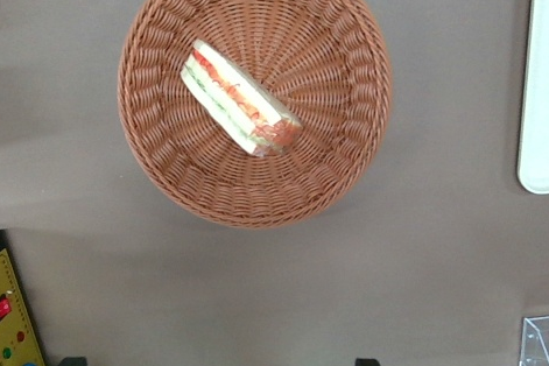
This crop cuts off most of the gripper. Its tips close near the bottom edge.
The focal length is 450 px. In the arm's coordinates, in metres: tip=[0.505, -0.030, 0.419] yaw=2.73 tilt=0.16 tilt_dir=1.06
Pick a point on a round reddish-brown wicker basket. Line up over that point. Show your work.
Round reddish-brown wicker basket: at (336, 156)
Going straight down, the gripper lands at: (250, 156)
Gap right in the picture ~ 0.102 m
Gap up in the picture ~ 0.002 m
Picture right, in the arm's axes = (cos(yaw), sin(yaw)) = (cos(2.73), sin(2.73)) = (-0.916, 0.400)
Picture up, in the arm's axes = (-sin(yaw), cos(yaw)) = (-0.400, -0.916)
Move = gap right * picture right + gap up * picture up = 0.102 * (-0.916, 0.400) + 0.002 * (-0.400, -0.916) = (-0.094, 0.039) m
Target = tip + move = (0.505, -0.030) + (-0.094, 0.039) = (0.411, 0.009) m
Distance to move = sqrt((-0.094)**2 + 0.039**2) = 0.102 m
Already lined up (within 0.02 m)? 0.102 >= 0.02, so no
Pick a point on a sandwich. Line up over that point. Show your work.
Sandwich: at (238, 98)
Going straight down, the gripper lands at: (250, 156)
Gap right in the picture ~ -0.009 m
Gap up in the picture ~ 0.075 m
Picture right, in the arm's axes = (cos(yaw), sin(yaw)) = (cos(2.73), sin(2.73)) = (-0.916, 0.400)
Picture up, in the arm's axes = (-sin(yaw), cos(yaw)) = (-0.400, -0.916)
Move = gap right * picture right + gap up * picture up = -0.009 * (-0.916, 0.400) + 0.075 * (-0.400, -0.916) = (-0.022, -0.072) m
Target = tip + move = (0.505, -0.030) + (-0.022, -0.072) = (0.483, -0.102) m
Distance to move = sqrt((-0.022)**2 + (-0.072)**2) = 0.075 m
Already lined up (within 0.02 m)? 0.075 >= 0.02, so no
